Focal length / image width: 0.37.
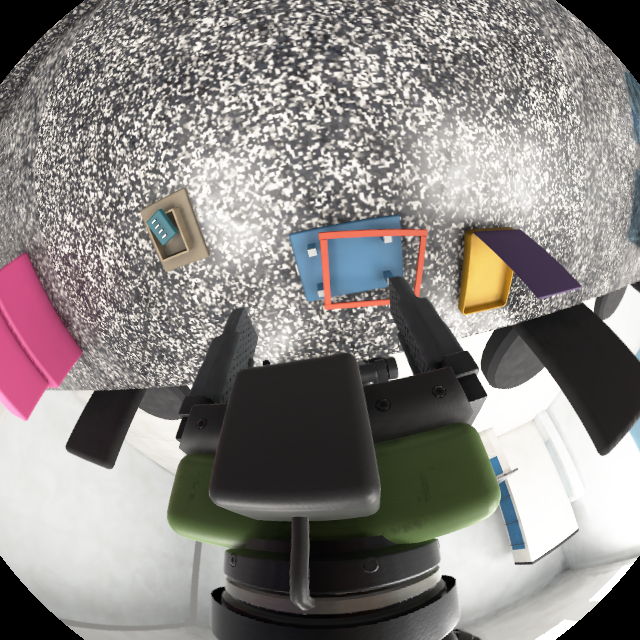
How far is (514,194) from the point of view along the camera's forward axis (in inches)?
9.44

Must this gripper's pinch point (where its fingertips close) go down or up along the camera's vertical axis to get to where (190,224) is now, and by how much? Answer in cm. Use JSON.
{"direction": "up", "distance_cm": 11.4}

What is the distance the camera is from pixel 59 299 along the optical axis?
0.302 m

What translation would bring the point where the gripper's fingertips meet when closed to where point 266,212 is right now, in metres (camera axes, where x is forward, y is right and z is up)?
(0.107, -0.064, 0.123)

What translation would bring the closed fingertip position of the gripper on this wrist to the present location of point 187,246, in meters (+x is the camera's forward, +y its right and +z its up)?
(0.101, -0.166, 0.085)

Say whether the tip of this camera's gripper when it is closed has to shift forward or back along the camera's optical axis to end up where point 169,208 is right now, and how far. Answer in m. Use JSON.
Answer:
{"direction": "forward", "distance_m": 0.083}

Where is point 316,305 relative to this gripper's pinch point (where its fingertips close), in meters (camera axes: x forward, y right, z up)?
(0.188, -0.004, 0.014)

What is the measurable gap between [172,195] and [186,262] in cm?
9.5

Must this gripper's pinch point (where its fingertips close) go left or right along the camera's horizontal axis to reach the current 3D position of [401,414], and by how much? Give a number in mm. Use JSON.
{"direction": "right", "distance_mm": 24}

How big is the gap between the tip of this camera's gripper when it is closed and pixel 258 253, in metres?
0.177

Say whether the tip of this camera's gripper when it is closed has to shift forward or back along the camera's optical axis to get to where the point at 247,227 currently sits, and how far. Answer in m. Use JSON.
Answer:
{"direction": "forward", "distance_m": 0.116}

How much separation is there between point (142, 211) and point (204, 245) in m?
0.108

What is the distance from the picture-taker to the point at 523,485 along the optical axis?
194.5 centimetres

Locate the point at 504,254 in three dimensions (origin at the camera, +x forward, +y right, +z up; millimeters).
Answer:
(216, 217, 77)

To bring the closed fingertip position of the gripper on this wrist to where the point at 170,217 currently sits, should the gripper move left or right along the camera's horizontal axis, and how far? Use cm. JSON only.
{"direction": "left", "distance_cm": 19.2}

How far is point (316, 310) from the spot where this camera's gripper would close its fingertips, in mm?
193

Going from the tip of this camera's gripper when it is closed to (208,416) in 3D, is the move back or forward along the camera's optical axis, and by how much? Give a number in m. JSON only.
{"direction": "back", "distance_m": 0.085}

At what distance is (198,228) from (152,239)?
2.64 inches

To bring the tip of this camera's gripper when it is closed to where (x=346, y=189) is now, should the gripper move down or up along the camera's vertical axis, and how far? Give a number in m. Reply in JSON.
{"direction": "up", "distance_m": 0.147}

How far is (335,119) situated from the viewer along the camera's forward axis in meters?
0.201
